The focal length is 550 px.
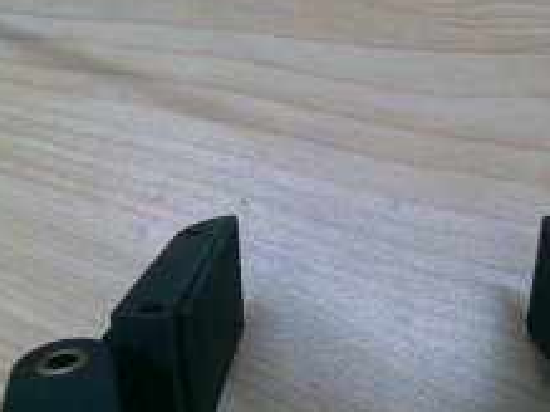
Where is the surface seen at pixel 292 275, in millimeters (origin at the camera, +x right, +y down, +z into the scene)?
(4, 14, 113)

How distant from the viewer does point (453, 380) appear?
0.097m

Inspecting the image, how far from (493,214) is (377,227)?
0.026 metres

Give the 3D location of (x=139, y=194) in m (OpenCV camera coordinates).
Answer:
(-0.030, -0.002, 0.127)

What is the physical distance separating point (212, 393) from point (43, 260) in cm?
6.3

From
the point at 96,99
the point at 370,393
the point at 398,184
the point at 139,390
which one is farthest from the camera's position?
the point at 96,99

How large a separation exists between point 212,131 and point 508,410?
9.0 centimetres

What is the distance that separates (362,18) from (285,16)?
0.071ft

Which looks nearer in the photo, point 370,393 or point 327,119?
point 370,393

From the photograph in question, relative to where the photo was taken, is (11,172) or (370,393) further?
(11,172)

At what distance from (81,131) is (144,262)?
0.041 m

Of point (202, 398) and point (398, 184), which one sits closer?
point (202, 398)

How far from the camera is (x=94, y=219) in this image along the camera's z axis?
0.410ft

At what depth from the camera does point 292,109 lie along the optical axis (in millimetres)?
137

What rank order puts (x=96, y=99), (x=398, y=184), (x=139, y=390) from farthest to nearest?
(x=96, y=99)
(x=398, y=184)
(x=139, y=390)

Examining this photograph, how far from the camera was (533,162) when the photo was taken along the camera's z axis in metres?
0.121

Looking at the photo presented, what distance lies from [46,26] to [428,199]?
115 mm

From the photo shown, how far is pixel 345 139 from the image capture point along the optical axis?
0.427ft

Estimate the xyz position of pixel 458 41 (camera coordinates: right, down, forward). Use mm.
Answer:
(49, -44, 144)

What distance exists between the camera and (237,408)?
0.326ft

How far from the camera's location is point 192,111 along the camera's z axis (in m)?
0.139

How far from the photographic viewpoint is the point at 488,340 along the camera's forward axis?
0.101 m

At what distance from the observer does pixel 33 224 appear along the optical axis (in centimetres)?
12.6
